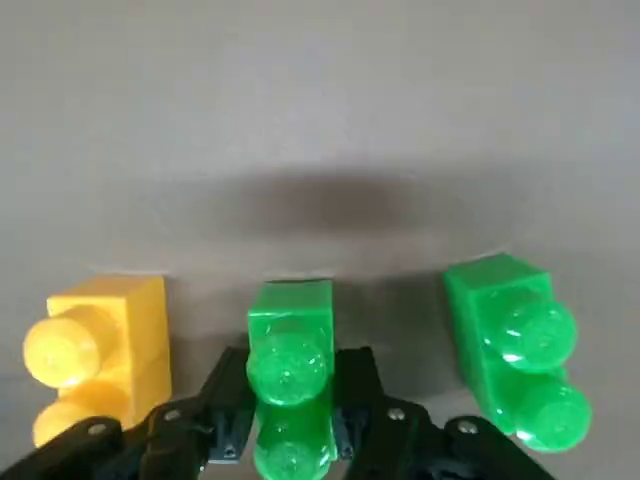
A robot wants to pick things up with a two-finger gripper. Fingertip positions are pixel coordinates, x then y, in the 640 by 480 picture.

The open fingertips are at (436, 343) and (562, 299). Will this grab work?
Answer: Yes

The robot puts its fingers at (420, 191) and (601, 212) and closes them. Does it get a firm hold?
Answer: No

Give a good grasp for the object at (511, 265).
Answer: [[423, 285], [577, 384]]

